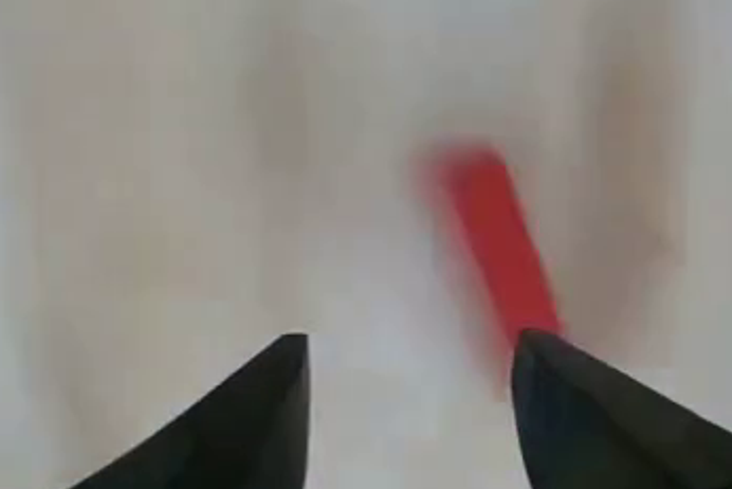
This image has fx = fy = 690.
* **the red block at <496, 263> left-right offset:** right by 1.3 inches
